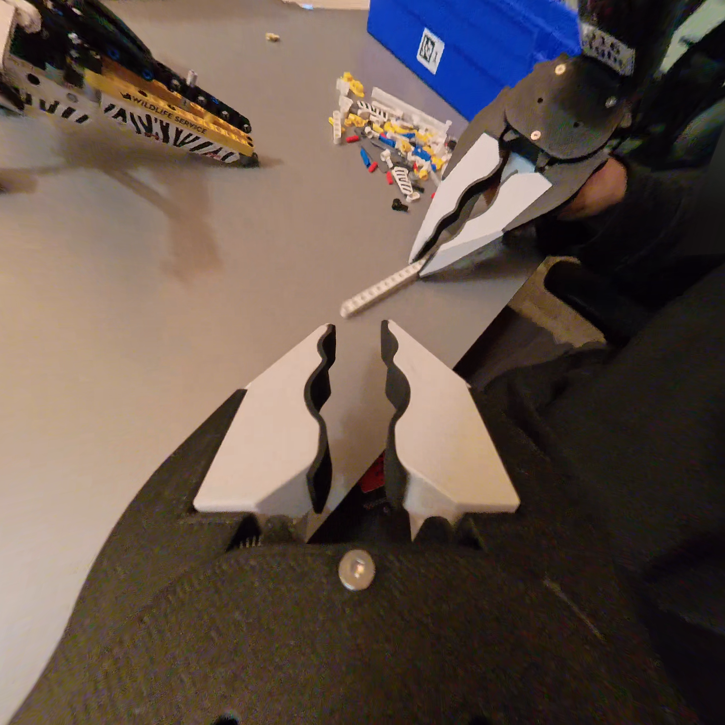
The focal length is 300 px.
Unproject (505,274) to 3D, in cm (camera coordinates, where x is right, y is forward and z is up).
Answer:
(13.6, 28.9, 8.4)

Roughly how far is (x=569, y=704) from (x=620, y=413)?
0.21 meters

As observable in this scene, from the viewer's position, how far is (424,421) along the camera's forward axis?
84 millimetres

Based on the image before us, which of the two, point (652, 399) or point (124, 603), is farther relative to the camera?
point (652, 399)

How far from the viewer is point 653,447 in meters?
0.17

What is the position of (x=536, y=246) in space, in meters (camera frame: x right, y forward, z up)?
(0.187, 0.328, 0.125)

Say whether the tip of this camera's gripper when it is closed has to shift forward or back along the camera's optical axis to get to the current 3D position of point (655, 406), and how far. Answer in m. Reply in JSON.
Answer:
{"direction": "forward", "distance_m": 0.032}

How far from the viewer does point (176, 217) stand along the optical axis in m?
0.22

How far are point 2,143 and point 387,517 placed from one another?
0.35m

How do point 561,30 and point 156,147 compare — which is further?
point 561,30

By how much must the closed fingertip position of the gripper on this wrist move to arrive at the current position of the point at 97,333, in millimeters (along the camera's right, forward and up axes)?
(-146, 15, 1)

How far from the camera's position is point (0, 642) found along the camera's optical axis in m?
0.11

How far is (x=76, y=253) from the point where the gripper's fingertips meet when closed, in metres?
0.18

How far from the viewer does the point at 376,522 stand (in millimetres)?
164

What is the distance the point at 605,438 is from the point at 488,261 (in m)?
0.18

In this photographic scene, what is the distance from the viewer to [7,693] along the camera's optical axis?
105mm

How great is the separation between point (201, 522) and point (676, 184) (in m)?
0.42

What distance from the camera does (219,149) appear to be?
0.24 metres

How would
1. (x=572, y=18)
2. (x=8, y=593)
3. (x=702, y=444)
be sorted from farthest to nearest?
(x=572, y=18)
(x=702, y=444)
(x=8, y=593)

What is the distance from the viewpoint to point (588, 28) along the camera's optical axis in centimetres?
16.7

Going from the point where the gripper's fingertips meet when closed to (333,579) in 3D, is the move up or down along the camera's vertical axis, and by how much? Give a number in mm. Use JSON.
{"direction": "down", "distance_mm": 49}

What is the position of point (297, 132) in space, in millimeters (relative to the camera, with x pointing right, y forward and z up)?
(-65, 302, 229)

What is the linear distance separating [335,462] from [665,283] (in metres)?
0.39

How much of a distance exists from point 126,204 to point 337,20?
49.2 cm

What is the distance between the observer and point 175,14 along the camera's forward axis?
1.124 feet

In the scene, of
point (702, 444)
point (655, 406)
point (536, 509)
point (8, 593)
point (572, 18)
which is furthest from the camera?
point (572, 18)

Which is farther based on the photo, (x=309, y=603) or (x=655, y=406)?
(x=655, y=406)
